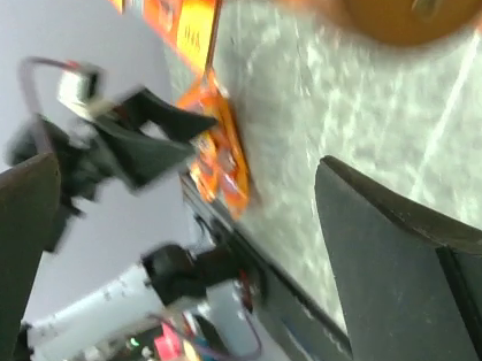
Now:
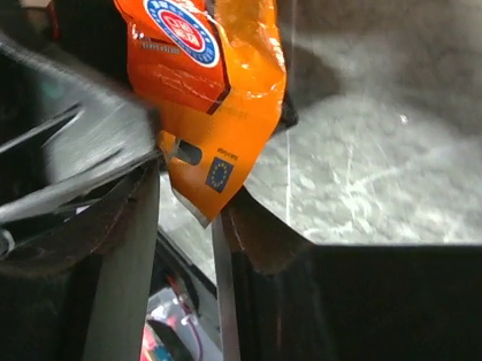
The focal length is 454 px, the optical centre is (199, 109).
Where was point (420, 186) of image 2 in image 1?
out of view
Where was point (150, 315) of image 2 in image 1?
[196, 310]
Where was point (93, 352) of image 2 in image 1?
on the gripper
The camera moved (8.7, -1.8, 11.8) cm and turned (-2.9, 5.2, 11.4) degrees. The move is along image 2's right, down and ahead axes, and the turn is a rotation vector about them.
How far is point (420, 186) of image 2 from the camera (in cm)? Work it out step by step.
In image 1: out of view, so can't triangulate
Depth by eye ≈ 14.1 cm
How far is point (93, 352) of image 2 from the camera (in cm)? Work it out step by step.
In image 1: it moves with the camera, so can't triangulate
Depth by eye ≈ 7.0 cm
